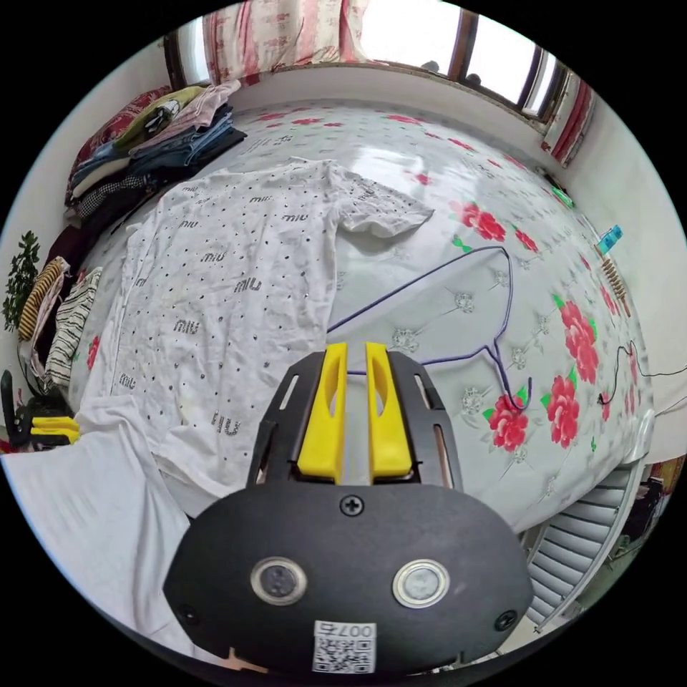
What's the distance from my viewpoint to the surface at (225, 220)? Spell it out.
Thirty centimetres.
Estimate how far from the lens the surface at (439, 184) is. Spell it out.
Thirty-seven centimetres.
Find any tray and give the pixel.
Not in frame.
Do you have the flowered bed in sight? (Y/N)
Y.
